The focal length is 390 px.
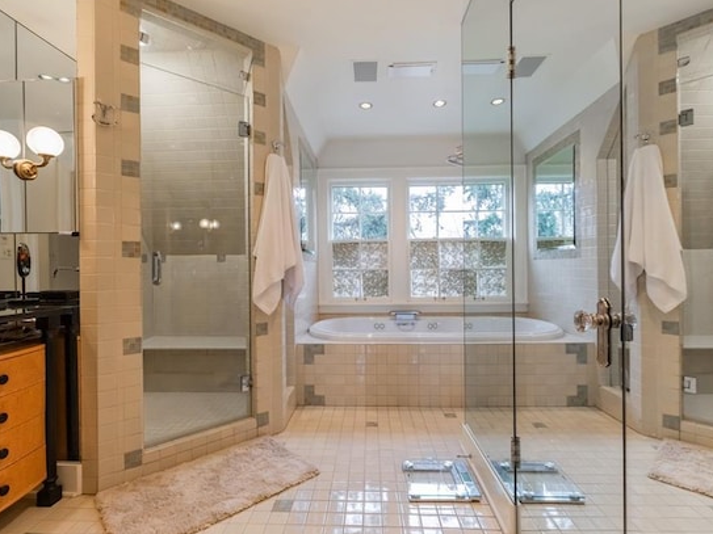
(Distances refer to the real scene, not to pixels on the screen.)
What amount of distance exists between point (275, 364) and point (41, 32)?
7.68ft

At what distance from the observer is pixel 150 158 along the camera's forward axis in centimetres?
230

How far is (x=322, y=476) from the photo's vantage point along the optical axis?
207cm

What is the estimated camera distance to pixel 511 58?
201cm

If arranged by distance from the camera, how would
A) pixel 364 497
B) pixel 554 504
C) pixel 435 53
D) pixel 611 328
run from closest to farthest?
pixel 611 328 → pixel 554 504 → pixel 364 497 → pixel 435 53

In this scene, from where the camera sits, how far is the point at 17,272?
214cm

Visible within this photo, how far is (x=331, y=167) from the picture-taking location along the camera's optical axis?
4425mm

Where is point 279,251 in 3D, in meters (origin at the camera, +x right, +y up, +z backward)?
(-0.50, 0.10, -2.53)

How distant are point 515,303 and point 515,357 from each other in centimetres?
29

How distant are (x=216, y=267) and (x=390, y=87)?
6.46 ft

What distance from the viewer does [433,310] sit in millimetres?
4347

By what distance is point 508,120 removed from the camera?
2.17 meters

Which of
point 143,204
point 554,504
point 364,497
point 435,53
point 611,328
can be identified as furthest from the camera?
point 435,53

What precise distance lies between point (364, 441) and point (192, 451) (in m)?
1.03

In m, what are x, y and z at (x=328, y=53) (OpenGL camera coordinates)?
(-0.19, 1.46, -2.67)

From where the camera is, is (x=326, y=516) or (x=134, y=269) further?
(x=134, y=269)

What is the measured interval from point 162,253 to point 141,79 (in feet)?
3.64

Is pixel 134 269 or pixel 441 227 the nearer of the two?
pixel 134 269

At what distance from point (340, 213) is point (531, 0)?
2888 millimetres

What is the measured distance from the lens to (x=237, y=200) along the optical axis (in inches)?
104

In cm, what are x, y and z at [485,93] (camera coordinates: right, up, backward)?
(77, 104, -235)

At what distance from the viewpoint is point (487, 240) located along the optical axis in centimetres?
394

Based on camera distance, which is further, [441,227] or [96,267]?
[441,227]
